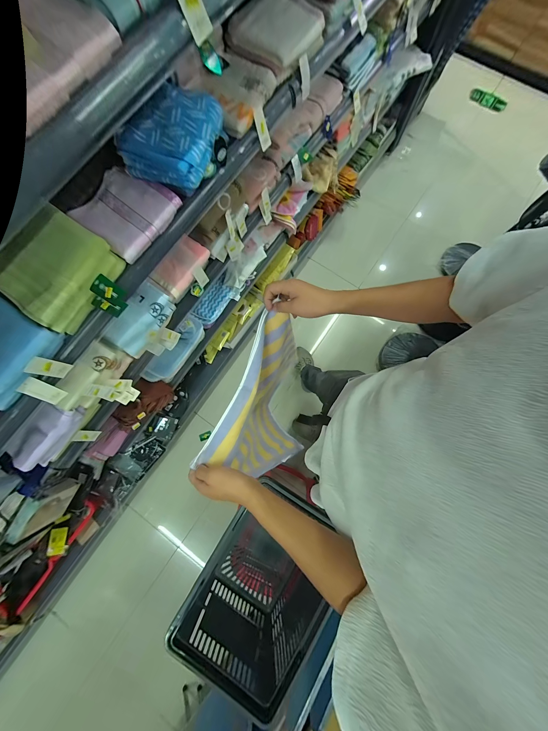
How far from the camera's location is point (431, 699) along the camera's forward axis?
0.160 metres

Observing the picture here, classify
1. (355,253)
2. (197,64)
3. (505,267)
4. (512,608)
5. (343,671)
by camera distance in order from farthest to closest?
(355,253)
(197,64)
(505,267)
(343,671)
(512,608)

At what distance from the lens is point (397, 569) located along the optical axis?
218mm

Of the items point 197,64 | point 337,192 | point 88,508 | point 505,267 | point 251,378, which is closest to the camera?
point 505,267

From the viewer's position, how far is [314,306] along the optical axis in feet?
1.383

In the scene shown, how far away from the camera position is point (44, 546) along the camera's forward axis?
107.6 centimetres

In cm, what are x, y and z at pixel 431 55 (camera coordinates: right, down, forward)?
(90.1, -177.6, 138.5)

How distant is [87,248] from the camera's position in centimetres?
43.8

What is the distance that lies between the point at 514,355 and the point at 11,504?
3.988 ft

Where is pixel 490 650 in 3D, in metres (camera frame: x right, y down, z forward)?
(0.126, 0.167, 0.142)

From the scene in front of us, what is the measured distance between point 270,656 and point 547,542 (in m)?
0.983

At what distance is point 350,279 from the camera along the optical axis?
5.811ft

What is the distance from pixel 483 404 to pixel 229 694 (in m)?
0.928

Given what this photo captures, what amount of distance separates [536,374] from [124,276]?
65.9cm

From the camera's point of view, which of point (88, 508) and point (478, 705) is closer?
point (478, 705)

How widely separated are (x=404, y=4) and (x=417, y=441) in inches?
61.18

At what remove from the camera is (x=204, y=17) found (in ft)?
1.174

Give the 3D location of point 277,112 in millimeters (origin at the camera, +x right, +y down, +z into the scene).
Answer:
(10, -731, 700)

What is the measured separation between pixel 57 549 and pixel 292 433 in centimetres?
125.8

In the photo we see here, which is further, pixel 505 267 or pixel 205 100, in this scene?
pixel 205 100

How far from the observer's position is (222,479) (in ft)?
1.258

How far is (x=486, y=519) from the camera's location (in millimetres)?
167
